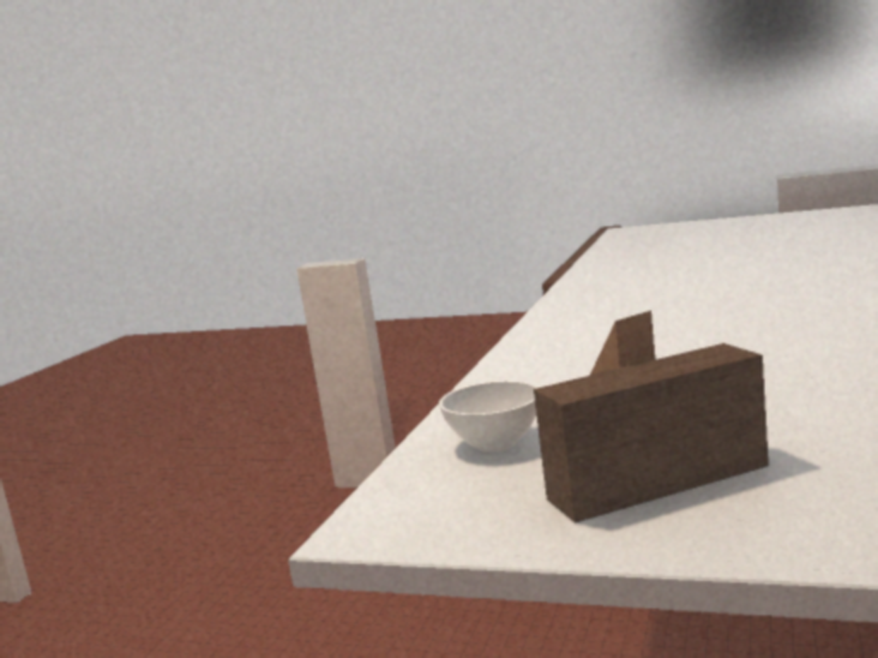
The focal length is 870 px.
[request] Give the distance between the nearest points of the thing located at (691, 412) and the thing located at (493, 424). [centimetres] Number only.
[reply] 11
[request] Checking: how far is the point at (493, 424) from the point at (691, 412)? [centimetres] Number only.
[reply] 22
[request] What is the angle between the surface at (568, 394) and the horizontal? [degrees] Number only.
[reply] 2
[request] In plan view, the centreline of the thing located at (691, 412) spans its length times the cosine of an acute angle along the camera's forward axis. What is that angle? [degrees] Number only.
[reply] 73
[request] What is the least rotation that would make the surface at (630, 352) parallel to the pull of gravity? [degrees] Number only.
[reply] 0
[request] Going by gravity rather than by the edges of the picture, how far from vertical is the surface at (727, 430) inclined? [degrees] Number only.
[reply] 0
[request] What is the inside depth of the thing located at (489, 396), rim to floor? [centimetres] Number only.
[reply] 5
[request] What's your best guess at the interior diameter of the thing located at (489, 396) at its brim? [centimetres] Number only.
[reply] 11
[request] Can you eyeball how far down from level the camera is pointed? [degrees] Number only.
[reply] 13
